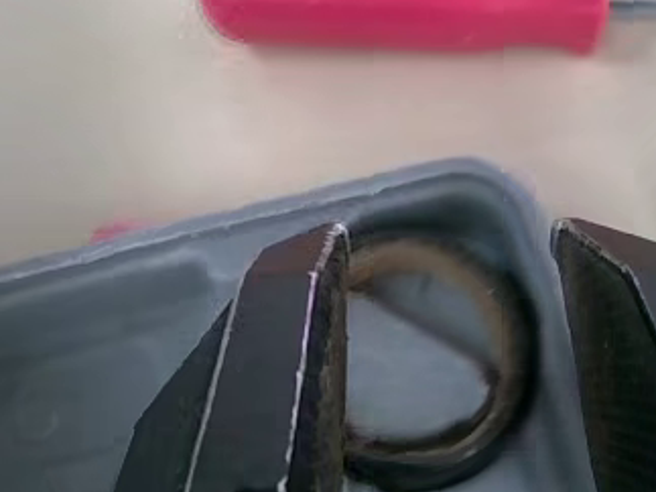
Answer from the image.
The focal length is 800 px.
How far away does the brown tape roll at (425, 362) sit from the point where this was shot (millimeters)? A rough figure will do.
129 mm.
dist the spot at (139, 240) to the brown tape roll at (425, 362) (millimeters)? A rough figure will do.
51 mm.
Ranking the spot at (384, 33) and the spot at (53, 299) by distance from the camera, which comes out farther?
The spot at (384, 33).
